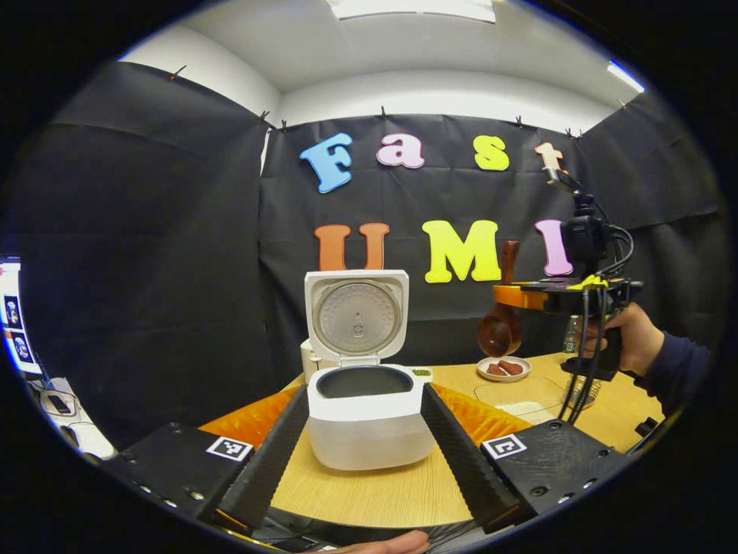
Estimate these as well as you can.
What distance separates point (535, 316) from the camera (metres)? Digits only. 0.89
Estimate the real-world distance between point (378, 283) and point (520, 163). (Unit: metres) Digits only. 1.08
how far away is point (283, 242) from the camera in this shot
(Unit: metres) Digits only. 1.02
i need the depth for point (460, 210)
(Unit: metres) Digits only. 0.99
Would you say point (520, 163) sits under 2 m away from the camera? Yes
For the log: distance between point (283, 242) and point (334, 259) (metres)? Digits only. 0.25
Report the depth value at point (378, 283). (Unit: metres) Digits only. 0.53
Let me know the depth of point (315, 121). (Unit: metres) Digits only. 1.04
